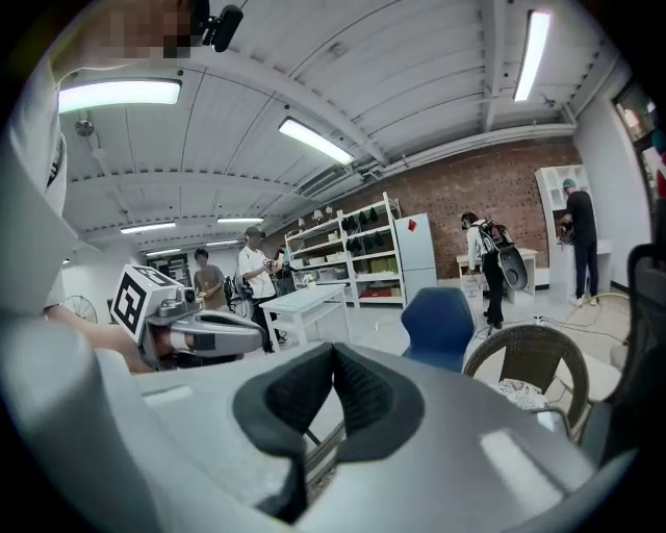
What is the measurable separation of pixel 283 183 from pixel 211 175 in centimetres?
146.8

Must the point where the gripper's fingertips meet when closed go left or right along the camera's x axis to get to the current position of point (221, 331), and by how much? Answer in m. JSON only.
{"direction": "left", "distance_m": 0.126}

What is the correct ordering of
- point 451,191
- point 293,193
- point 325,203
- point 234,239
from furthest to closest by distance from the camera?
point 234,239
point 325,203
point 293,193
point 451,191

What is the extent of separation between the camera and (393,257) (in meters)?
2.742

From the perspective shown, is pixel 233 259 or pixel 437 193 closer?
pixel 437 193

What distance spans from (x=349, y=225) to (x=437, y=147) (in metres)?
2.059

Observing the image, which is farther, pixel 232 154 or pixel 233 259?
pixel 233 259

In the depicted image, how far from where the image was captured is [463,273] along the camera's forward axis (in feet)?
6.287

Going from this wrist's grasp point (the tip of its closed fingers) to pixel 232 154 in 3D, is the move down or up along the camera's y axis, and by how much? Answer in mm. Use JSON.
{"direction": "up", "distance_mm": 1670}

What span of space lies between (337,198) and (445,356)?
12.030 feet

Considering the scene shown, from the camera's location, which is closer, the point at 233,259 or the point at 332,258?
the point at 332,258

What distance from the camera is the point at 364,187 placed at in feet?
10.639

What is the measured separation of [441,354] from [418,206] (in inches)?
105.20

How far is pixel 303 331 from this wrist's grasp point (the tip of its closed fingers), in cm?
127.4

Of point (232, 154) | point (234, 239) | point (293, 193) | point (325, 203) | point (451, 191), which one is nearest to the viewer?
point (232, 154)

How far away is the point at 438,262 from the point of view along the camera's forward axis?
102.64 inches

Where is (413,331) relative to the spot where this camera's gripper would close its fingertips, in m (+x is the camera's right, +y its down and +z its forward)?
(0.508, 0.373, 0.798)

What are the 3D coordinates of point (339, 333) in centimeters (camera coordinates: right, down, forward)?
(6.0, 100.3, 219.3)

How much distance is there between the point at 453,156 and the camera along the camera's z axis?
81.21 inches

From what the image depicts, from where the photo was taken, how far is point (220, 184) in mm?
2102

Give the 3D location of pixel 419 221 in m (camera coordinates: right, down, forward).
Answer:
(1.275, -0.669, 2.166)

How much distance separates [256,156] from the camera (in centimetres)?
199.6

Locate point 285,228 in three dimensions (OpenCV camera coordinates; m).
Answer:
(-1.686, -1.243, 5.080)

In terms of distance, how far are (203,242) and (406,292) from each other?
19.239ft

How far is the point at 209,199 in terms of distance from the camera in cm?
269.1

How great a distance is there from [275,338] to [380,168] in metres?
3.170

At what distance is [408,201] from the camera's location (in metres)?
2.757
